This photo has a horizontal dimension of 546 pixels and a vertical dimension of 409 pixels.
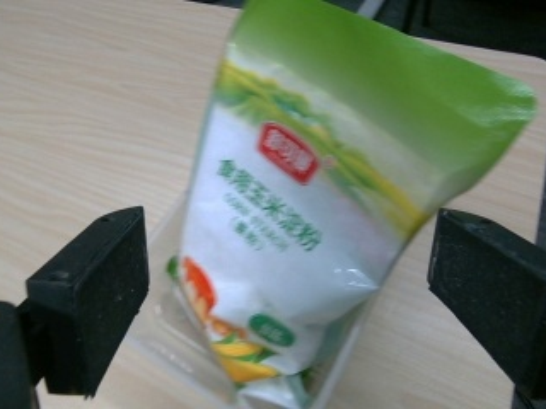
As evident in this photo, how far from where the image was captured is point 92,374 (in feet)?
0.222

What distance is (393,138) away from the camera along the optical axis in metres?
0.147

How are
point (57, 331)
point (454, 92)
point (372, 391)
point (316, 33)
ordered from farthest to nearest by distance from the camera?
point (372, 391) → point (316, 33) → point (454, 92) → point (57, 331)

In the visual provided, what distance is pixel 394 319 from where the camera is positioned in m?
0.259

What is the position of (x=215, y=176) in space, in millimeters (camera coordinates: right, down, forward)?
(-32, -16, 207)

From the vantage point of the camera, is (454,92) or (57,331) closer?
(57,331)

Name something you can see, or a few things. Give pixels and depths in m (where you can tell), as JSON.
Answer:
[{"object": "clear container", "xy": [166, 321]}, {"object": "bag", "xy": [304, 222], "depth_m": 0.175}]

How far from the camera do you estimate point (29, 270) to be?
0.990 ft

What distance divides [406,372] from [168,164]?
26.0 centimetres

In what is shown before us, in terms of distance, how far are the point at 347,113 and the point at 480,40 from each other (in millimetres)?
1481

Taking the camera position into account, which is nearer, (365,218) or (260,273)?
(365,218)

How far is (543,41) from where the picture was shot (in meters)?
1.303

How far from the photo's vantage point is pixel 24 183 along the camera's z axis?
1.156 ft

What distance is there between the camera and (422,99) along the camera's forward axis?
5.59 inches

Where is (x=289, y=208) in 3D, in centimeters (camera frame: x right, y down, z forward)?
(0.8, 0.2, 18.0)

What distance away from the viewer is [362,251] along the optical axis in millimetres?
163

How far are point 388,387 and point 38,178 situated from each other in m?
0.357

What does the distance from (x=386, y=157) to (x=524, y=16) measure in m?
1.638
